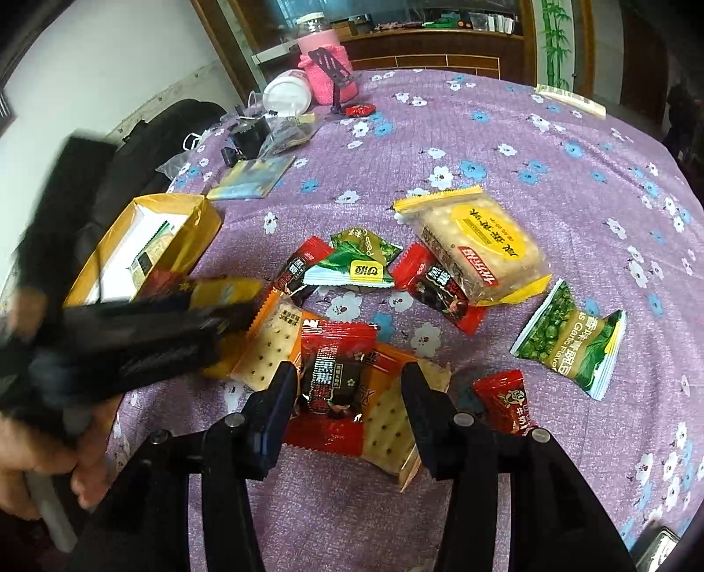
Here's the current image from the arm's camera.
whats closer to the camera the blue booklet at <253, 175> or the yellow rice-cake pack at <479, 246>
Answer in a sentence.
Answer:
Comparing how far the blue booklet at <253, 175> and the yellow rice-cake pack at <479, 246> are from the camera, the nearer is the yellow rice-cake pack.
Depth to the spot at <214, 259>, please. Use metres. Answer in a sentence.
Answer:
In camera coordinates, the spot at <214, 259> has a depth of 0.242 m.
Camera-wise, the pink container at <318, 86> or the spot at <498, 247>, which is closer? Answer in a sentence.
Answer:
When the pink container at <318, 86> and the spot at <498, 247> are compared by distance to the camera, the closer is the spot at <498, 247>.
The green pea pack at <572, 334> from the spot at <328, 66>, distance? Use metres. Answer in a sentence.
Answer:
Going straight from the green pea pack at <572, 334> to the spot at <328, 66> covers 0.420 m.
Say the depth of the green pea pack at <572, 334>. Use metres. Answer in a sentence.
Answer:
The green pea pack at <572, 334> sits 0.104 m from the camera.
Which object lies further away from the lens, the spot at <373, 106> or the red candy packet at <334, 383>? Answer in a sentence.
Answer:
Comparing the red candy packet at <334, 383> and the spot at <373, 106>, the more distant object is the spot at <373, 106>.
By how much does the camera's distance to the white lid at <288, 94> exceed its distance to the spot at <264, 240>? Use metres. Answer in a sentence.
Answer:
The front-to-back separation from the spot at <264, 240> back to the white lid at <288, 94> is 0.112 m.
